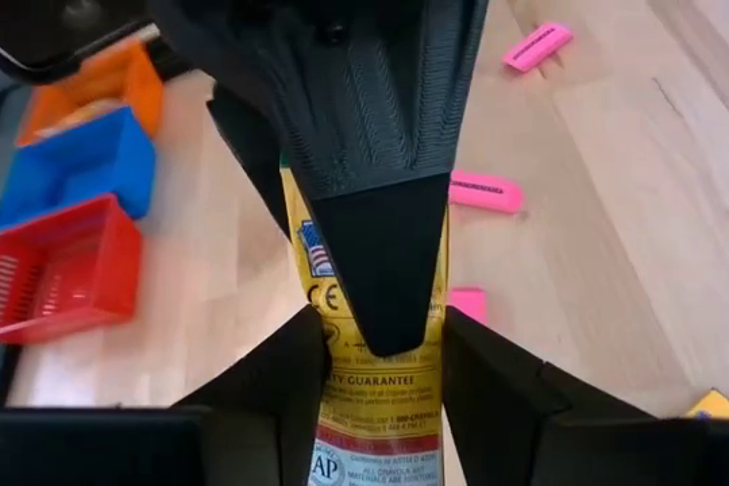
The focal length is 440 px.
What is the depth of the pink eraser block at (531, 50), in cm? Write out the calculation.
Physical size ≈ 5.2 cm
Edges: (512, 65), (563, 27)
Size in the image = √((563 - 512)² + (65 - 27)²) = 64 px
Distance = focal length × physical size / size in the image = 440 × 5.2 / 64 = 35.8 cm
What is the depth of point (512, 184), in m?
0.315
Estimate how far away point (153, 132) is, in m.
0.502
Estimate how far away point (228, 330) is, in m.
0.355
